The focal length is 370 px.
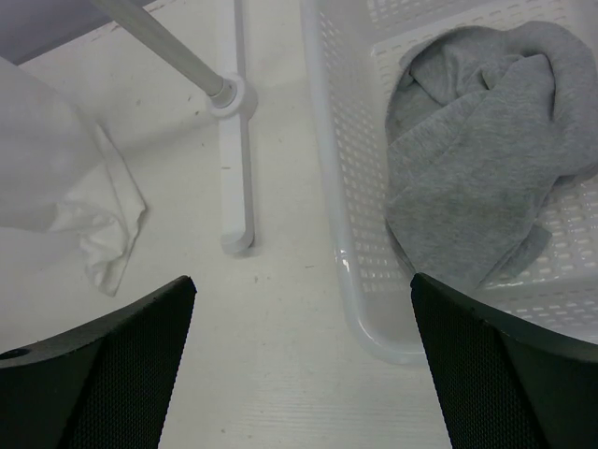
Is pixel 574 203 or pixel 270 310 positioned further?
pixel 270 310

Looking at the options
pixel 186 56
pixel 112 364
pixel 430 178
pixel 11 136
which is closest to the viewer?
pixel 112 364

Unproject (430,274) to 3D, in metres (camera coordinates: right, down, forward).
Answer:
(0.095, 0.034, 0.282)

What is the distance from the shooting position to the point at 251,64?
0.451 m

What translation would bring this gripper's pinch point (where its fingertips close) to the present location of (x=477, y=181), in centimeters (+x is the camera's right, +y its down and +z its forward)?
(11.6, -5.1, 9.6)

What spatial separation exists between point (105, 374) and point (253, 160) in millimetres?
360

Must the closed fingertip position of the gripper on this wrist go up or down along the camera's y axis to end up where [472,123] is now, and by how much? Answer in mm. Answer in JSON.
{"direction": "up", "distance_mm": 90}

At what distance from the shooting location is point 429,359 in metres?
0.129

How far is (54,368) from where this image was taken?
0.067 meters

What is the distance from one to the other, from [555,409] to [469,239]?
0.673 ft

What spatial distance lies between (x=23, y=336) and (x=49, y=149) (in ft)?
0.896

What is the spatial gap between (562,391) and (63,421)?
0.091 meters

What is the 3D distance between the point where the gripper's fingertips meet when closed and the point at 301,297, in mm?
231

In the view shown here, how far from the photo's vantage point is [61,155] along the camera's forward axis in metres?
0.459

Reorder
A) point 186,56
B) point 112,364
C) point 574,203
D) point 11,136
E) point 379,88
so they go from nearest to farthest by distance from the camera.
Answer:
point 112,364
point 574,203
point 186,56
point 379,88
point 11,136

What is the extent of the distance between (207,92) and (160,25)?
0.299 ft

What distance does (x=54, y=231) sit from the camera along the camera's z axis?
441mm

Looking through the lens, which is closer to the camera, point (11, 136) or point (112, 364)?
point (112, 364)

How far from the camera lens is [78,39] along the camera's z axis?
59.3 centimetres

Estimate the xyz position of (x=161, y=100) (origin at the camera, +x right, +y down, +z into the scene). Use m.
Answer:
(-0.198, -0.177, 0.497)

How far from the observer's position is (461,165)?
0.253 m

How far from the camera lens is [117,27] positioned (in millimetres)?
563

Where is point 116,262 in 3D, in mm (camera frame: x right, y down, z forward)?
(-247, 41, 474)

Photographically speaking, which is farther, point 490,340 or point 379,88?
point 379,88

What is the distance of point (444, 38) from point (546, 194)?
0.598ft

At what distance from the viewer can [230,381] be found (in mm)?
388

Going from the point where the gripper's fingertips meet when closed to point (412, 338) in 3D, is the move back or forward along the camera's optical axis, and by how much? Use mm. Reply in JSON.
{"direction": "forward", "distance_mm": 94}
